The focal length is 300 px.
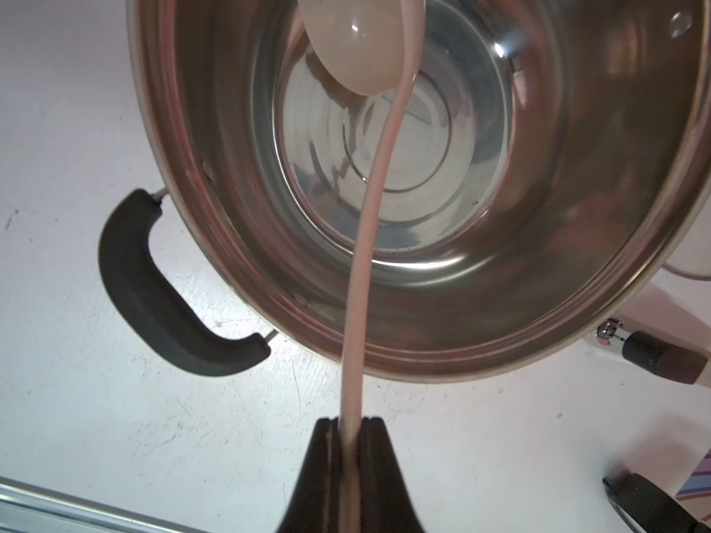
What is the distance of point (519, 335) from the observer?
16.1 centimetres

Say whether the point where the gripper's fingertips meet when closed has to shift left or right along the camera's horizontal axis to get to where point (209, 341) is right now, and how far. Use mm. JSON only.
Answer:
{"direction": "left", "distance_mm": 67}

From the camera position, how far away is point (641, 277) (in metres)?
0.150

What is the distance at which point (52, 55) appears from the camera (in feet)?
0.678

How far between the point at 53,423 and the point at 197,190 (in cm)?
28.0

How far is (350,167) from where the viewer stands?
0.239m

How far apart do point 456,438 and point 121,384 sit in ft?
1.052

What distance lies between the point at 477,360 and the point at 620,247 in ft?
0.322

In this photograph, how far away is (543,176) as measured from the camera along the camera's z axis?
0.715 feet

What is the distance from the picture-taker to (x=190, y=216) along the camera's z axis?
130 millimetres

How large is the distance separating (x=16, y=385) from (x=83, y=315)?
0.085 m

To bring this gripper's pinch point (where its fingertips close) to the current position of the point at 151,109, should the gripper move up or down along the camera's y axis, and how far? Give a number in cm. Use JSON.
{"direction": "up", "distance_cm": 11.2}

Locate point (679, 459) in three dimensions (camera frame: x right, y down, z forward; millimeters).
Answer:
(382, 212, 347)

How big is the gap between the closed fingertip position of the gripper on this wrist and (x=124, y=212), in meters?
0.124

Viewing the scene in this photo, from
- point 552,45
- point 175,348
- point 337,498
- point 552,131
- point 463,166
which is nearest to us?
point 337,498

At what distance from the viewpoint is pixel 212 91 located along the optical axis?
0.164 meters

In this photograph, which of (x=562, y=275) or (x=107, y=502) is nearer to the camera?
(x=562, y=275)

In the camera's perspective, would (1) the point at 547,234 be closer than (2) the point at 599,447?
Yes

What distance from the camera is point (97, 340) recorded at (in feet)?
0.827

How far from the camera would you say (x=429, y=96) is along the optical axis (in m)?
0.232

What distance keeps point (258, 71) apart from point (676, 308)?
0.437 metres

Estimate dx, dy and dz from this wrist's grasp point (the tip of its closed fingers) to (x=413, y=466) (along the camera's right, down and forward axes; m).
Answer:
(0.059, 0.145, 0.217)

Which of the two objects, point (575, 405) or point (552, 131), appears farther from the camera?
point (575, 405)

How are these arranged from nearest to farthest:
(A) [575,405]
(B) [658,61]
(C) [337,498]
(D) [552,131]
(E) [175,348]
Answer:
(C) [337,498] → (E) [175,348] → (B) [658,61] → (D) [552,131] → (A) [575,405]

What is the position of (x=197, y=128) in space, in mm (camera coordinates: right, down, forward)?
(-78, -64, 148)

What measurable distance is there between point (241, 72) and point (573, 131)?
219mm

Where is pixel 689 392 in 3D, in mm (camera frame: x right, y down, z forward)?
(371, 131, 327)
